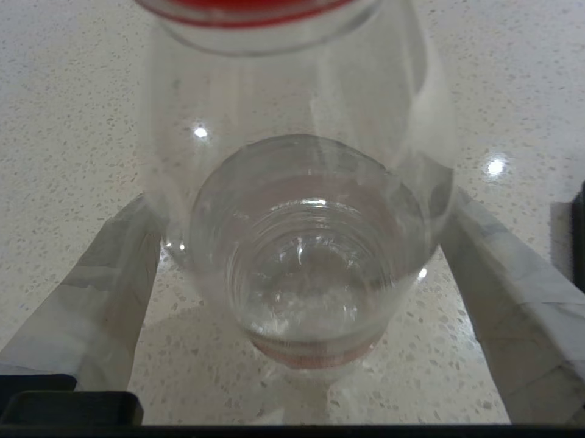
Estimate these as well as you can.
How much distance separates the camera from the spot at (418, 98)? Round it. 29 centimeters
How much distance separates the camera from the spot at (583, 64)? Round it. 28 centimeters
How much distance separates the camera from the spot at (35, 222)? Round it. 25 centimeters
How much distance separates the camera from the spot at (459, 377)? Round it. 20 centimeters
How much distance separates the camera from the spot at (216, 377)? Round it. 20 centimeters
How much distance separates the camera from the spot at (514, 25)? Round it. 31 centimeters
